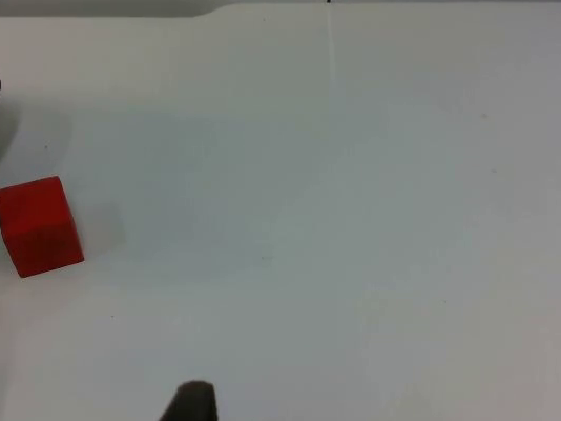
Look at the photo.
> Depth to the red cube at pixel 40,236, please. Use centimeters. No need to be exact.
46 cm
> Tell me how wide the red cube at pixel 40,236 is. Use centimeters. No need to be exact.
5 cm
